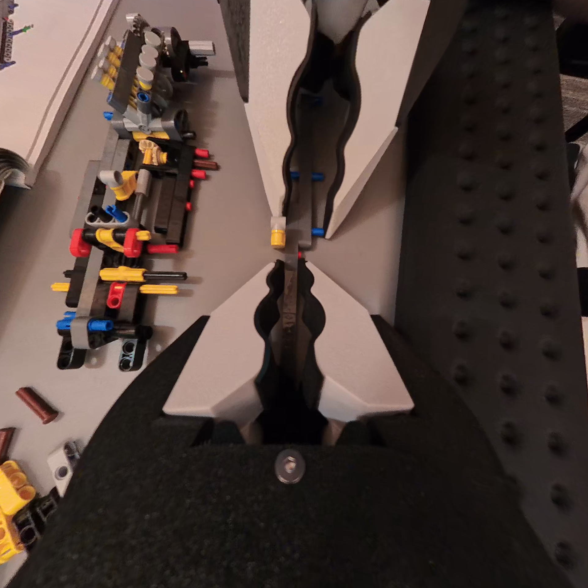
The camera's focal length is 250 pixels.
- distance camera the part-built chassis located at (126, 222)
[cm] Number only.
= 12.7
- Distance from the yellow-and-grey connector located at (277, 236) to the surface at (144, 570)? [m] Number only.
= 0.121
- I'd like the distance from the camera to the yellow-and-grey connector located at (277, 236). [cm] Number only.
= 13.3
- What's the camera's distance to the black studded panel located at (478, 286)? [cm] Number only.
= 13.2
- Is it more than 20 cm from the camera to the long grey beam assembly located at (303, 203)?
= no
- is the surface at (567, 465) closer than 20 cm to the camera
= yes
